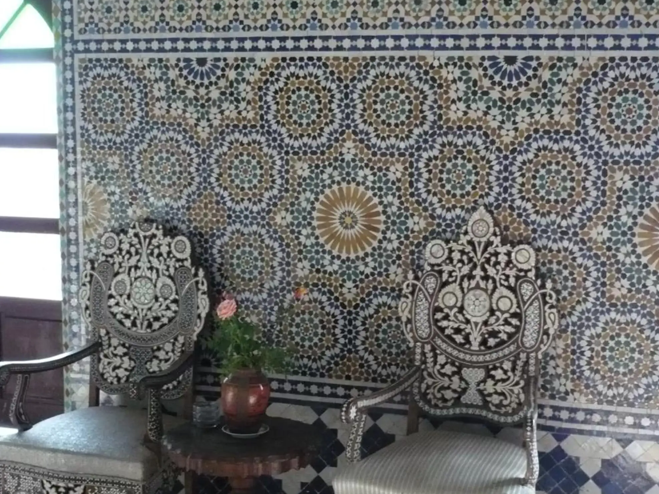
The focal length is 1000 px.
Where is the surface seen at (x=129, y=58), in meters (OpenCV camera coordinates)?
(-0.87, -0.82, 4.38)

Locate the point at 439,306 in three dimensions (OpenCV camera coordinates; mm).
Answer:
(437, 237, 3953)

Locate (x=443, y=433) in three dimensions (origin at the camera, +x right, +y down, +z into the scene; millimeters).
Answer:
(442, 718, 3835)

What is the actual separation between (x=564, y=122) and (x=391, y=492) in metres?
1.57

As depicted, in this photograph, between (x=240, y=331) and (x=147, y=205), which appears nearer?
(x=240, y=331)

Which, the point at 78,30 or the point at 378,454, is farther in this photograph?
the point at 78,30

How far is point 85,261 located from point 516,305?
6.38ft

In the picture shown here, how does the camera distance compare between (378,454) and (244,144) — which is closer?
(378,454)

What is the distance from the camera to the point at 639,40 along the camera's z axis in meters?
3.75

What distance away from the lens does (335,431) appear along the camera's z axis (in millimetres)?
4226

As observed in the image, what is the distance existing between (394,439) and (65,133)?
6.52 ft

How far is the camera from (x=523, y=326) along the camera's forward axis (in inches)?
152

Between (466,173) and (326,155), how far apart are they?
594 mm

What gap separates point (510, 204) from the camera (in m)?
3.95

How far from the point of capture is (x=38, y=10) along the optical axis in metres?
4.74

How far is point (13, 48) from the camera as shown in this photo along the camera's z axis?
4.82m

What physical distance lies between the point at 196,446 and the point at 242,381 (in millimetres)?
278

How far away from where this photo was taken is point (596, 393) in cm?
390

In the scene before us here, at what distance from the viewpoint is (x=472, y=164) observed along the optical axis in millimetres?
3975

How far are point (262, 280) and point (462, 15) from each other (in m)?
1.39

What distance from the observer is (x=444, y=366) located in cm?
394
